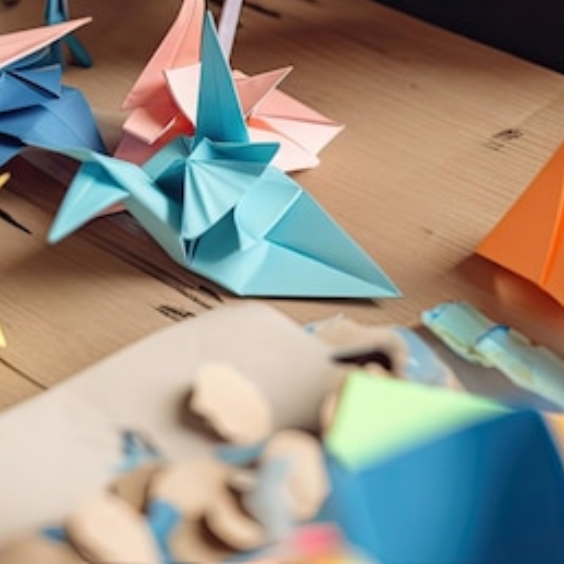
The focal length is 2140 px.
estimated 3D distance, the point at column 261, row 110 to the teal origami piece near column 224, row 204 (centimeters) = 7
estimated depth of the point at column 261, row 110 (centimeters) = 78
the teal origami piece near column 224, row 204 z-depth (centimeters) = 72
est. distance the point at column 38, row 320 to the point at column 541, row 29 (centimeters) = 38
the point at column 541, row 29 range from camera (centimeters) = 100
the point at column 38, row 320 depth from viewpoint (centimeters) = 71
